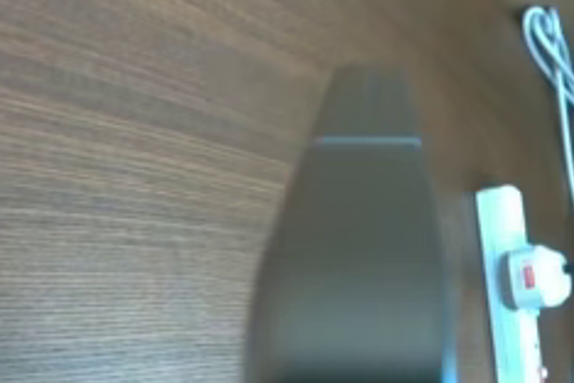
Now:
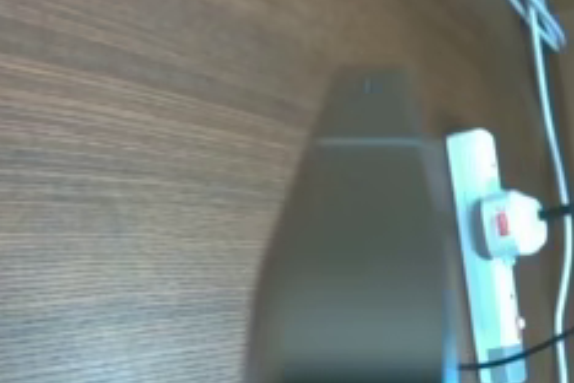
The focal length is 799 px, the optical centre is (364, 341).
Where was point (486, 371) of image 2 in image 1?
out of view
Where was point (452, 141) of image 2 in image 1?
[481, 196]
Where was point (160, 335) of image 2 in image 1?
[212, 371]
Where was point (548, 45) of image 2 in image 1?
[573, 107]
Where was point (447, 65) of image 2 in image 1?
[479, 124]
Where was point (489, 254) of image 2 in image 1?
[515, 305]
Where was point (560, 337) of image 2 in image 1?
out of view
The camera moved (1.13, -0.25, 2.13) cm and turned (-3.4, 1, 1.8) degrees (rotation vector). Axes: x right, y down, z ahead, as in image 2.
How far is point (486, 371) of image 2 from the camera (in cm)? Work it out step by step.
Match in image 1: out of view, so can't triangulate
Depth by eye ≈ 62.4 cm
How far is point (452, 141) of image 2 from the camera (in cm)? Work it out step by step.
Match in image 1: (481, 196)
Lens distortion: small
Without the rotation = (481, 196) rotated by (3.4, -1, -1.8) degrees = (463, 143)
Disparity in x = 463 − 452 = 11 px
Pixels from centre = 463 − 364 = 99 px
Depth = (focal length × move right − pixels from centre × move ahead) / disparity = (799 × 1.13 − 99 × 2.13) / 11 = (902.87 − 210.87) / 11 = 692 / 11 = 62.9 cm
